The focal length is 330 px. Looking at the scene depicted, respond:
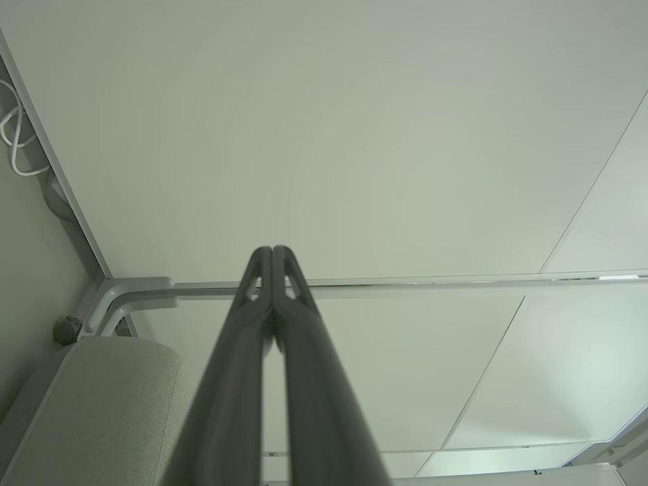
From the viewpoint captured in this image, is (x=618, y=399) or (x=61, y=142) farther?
(x=618, y=399)

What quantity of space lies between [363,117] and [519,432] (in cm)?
160.9

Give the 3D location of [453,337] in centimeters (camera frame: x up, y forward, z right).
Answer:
(-29.1, 107.6, 39.4)

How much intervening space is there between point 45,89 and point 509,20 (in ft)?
2.679

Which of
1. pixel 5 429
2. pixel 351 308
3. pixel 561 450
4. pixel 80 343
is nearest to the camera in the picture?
pixel 5 429

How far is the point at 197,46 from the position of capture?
1.699 ft

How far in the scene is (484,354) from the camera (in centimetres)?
114.5

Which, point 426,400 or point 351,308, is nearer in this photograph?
point 351,308

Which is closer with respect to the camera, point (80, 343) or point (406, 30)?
point (406, 30)

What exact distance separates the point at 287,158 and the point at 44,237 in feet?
1.874

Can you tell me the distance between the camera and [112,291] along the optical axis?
82.7 centimetres

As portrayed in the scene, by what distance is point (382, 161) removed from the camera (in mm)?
694

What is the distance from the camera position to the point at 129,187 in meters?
0.653

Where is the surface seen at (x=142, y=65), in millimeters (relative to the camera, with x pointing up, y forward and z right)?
(309, 520, -313)

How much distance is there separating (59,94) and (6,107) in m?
0.147

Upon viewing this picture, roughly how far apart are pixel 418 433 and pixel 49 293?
146.2 cm

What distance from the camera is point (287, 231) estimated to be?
30.49 inches

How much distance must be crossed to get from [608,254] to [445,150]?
1.957 ft

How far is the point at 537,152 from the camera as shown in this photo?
0.721m

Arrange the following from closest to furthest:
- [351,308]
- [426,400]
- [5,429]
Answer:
[5,429]
[351,308]
[426,400]

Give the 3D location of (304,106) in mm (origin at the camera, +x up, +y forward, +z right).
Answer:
(254, 605, -36)

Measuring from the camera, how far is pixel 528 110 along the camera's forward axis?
2.176 feet

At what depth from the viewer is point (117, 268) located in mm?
781
